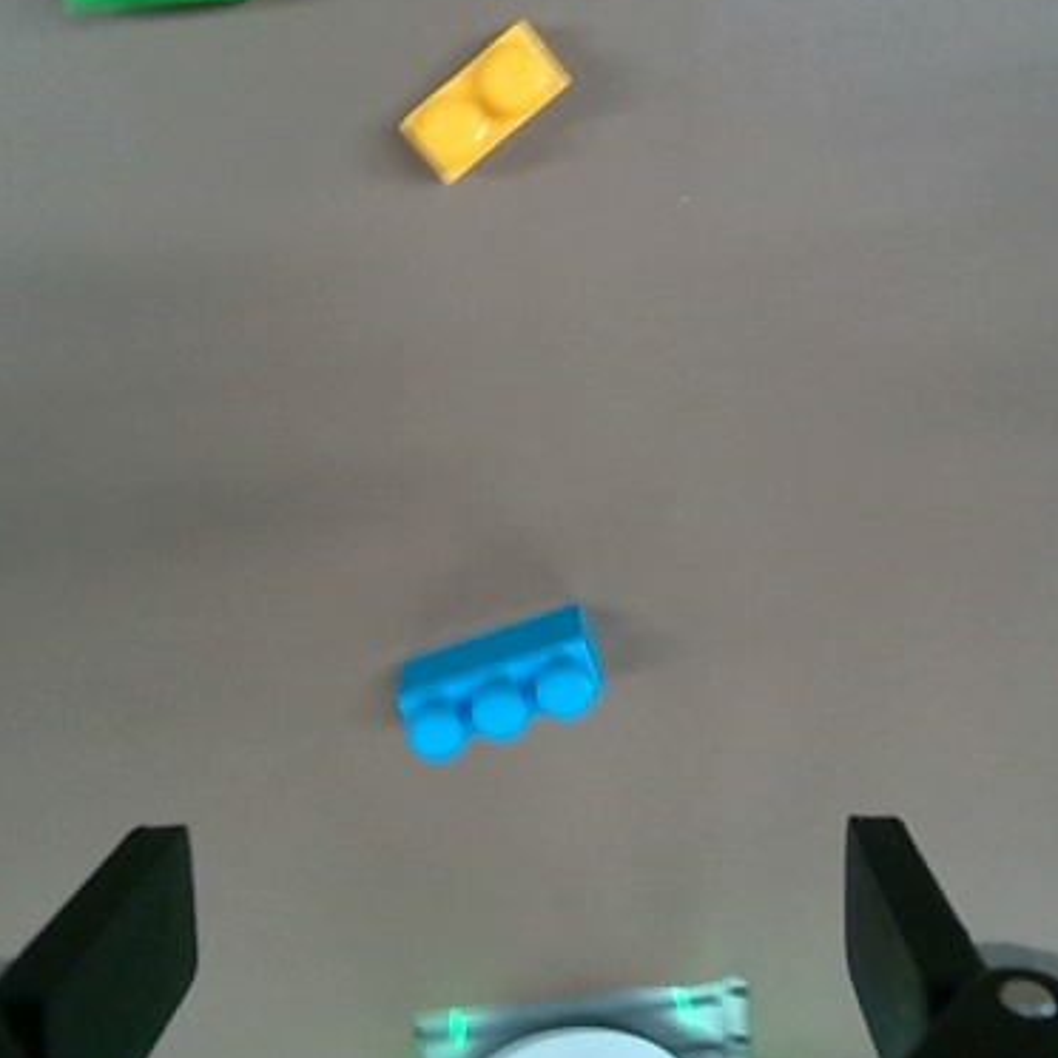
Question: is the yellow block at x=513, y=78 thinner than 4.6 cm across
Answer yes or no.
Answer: yes

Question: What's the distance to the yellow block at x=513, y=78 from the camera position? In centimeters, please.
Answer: 42.1 cm

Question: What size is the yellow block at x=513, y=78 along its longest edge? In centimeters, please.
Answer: 6.3 cm

